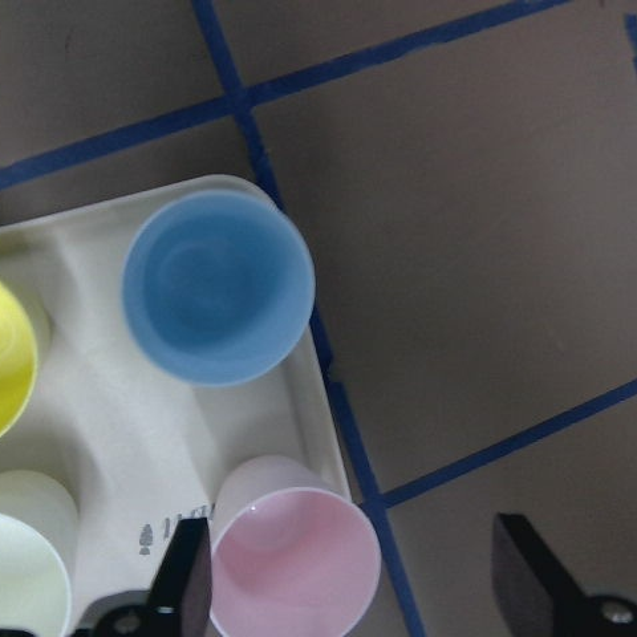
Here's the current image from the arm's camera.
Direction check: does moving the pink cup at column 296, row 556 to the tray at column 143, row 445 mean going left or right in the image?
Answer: left
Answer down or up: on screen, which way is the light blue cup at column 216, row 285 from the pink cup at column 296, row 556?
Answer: up
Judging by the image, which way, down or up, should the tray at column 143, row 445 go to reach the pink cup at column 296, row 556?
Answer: down
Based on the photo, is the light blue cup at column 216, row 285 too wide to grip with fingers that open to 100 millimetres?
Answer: no
